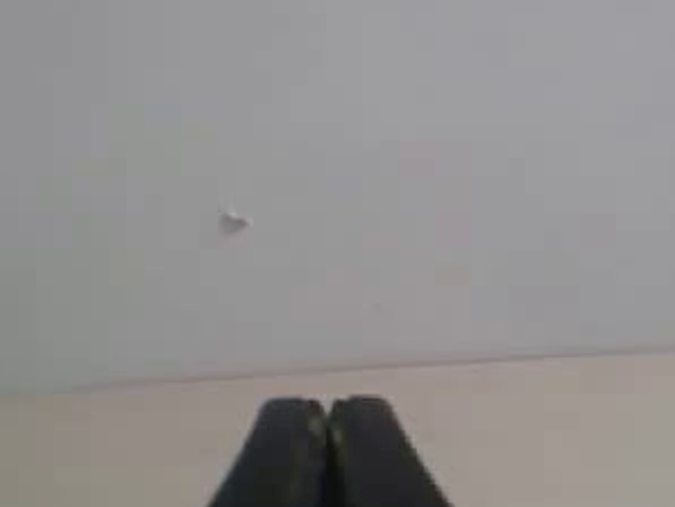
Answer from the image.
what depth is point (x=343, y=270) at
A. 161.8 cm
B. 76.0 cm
B
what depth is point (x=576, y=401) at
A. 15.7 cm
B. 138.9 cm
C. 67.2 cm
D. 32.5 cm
C
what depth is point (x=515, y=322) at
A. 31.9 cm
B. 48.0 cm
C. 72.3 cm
C
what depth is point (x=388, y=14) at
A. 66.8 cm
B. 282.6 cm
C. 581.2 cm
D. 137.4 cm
A
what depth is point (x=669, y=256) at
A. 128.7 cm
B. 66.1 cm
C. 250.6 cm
B
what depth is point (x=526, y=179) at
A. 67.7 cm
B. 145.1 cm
A
